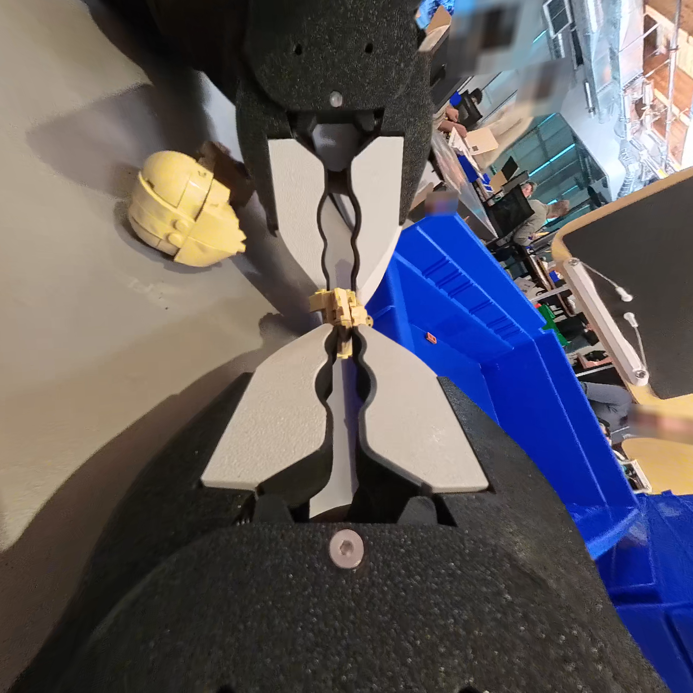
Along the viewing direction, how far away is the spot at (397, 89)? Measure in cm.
13.2

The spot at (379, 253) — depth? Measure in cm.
16.3

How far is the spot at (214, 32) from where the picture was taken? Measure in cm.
16.7

